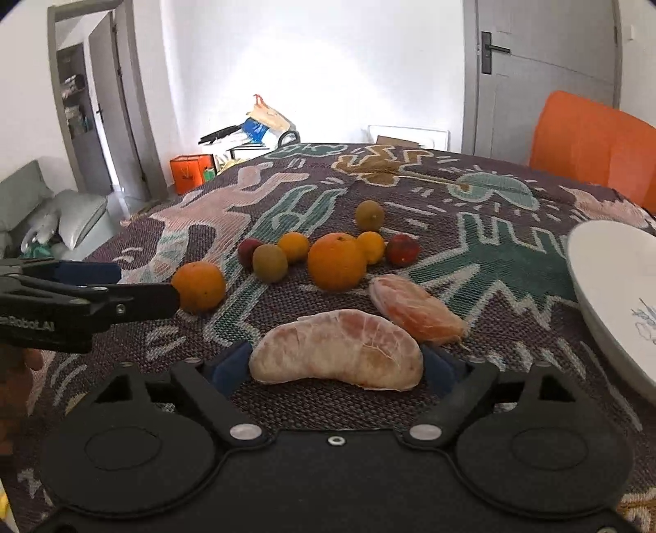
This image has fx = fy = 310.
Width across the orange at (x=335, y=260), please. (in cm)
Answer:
Looks like 3.8cm.
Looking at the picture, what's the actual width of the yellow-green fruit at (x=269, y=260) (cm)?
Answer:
Somewhere near 2.6cm.
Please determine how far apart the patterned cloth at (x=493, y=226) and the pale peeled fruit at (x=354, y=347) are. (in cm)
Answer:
Roughly 20.4cm in a straight line.
